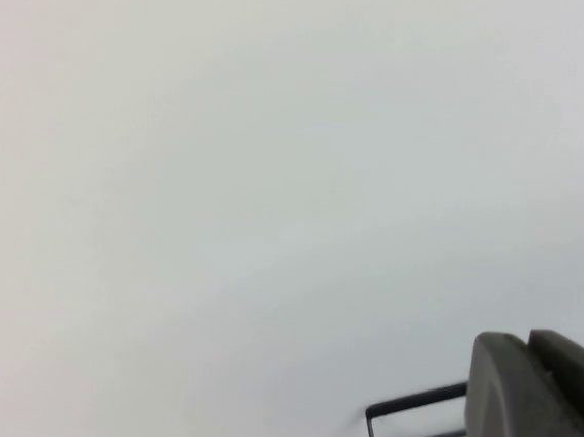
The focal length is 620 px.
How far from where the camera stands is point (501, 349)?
4.04 inches

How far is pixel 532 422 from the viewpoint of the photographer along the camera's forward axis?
0.081 metres

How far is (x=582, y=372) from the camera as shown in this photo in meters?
0.095

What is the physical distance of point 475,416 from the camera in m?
0.110

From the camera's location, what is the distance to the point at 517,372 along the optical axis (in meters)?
0.094

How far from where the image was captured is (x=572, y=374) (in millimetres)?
95

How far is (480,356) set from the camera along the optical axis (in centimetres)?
10.8
